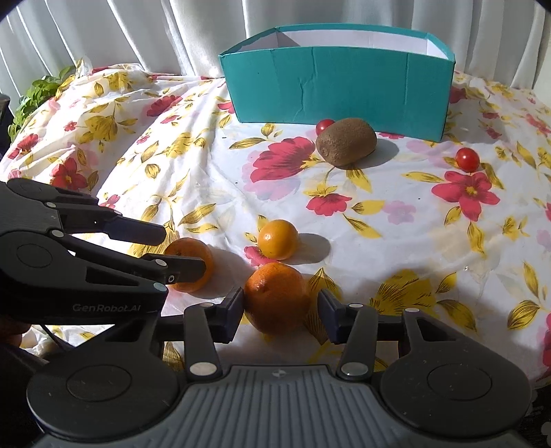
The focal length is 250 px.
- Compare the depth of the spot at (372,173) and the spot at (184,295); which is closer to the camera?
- the spot at (184,295)
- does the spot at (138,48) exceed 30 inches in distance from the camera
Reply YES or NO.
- NO
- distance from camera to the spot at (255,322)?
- around 5.4 inches
